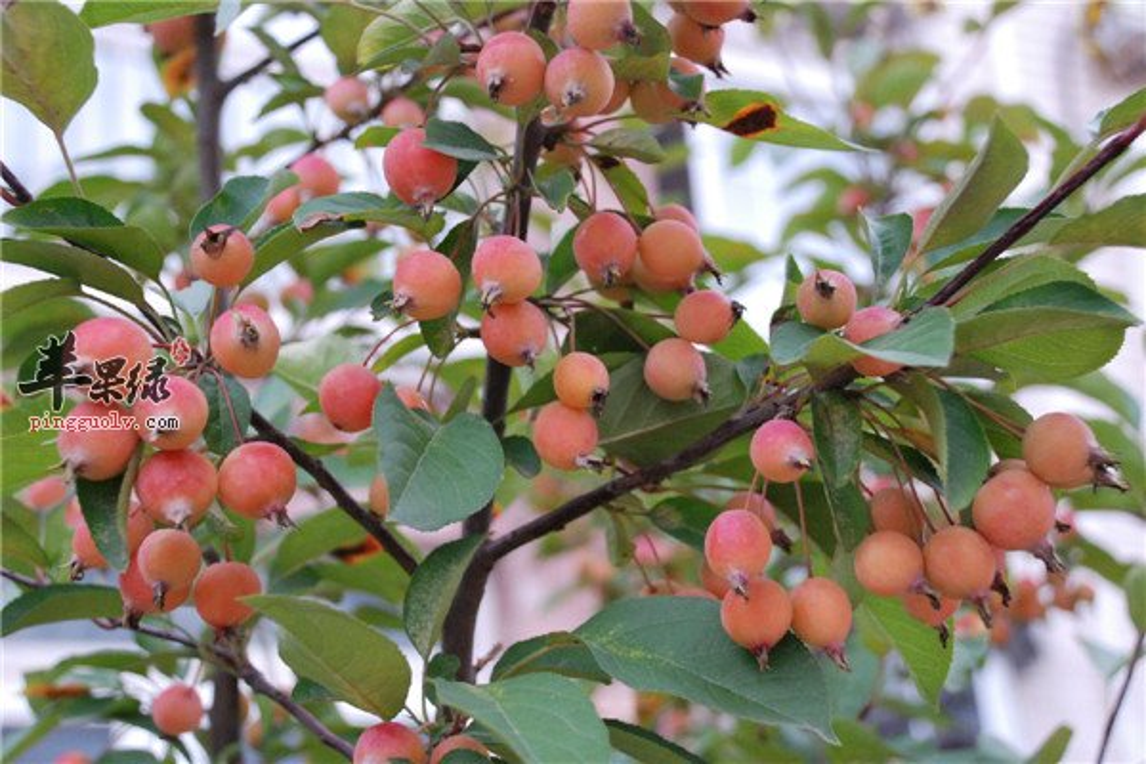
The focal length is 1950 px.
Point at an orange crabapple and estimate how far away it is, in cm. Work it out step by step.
Location: (245, 340)
Edges: (232, 308), (260, 375)
Size in the image = sqrt((260 - 232)^2 + (375 - 308)^2) = 73 px
Physical size: about 2.2 cm
Distance = focal length * physical size / size in the image = 1950 * 2.2 / 73 = 58.8 cm
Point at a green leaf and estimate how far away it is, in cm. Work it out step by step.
Location: (705, 661)
Edges: (591, 619), (827, 707)
Size in the image = sqrt((827 - 591)^2 + (707 - 619)^2) = 252 px
Physical size: about 7.7 cm
Distance = focal length * physical size / size in the image = 1950 * 7.7 / 252 = 59.6 cm
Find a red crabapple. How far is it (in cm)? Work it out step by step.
Location: (757, 617)
Edges: (757, 661), (764, 579)
Size in the image = sqrt((764 - 757)^2 + (661 - 579)^2) = 82 px
Physical size: about 2.4 cm
Distance = focal length * physical size / size in the image = 1950 * 2.4 / 82 = 57.1 cm
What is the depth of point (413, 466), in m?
0.587
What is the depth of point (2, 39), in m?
0.623
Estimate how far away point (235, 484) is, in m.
0.581
